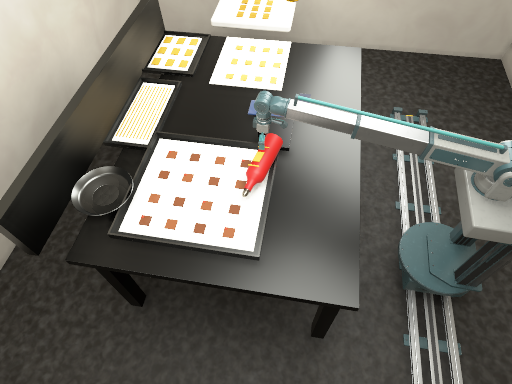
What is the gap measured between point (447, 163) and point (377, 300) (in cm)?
103.5

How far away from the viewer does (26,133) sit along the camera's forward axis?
2316 millimetres

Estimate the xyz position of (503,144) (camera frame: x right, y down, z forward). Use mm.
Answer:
(942, -181, 1353)

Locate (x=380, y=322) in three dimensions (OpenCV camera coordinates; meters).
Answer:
(0.708, 0.742, 2.019)

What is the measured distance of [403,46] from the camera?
11.321 ft

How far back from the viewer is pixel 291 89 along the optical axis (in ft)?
6.88

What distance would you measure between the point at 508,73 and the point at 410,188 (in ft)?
5.67

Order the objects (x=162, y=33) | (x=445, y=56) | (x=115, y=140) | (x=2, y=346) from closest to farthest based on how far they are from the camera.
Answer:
1. (x=115, y=140)
2. (x=2, y=346)
3. (x=162, y=33)
4. (x=445, y=56)

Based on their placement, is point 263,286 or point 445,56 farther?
point 445,56

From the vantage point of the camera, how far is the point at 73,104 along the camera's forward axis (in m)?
1.64

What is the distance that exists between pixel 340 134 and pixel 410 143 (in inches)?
21.68

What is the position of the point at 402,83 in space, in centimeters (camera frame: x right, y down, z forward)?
(132.6, -98.2, 321.5)

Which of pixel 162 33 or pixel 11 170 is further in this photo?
pixel 162 33

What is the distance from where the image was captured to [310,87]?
6.905ft

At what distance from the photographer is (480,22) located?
3151mm

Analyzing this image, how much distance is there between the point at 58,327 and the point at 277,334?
1255 mm

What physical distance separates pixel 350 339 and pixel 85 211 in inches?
60.25

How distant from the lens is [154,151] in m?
1.81

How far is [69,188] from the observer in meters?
1.66

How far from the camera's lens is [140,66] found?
2182mm

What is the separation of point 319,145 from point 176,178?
744 mm

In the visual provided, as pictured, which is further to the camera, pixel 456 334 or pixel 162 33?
pixel 162 33

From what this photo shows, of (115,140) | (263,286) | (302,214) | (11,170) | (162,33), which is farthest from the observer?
(162,33)
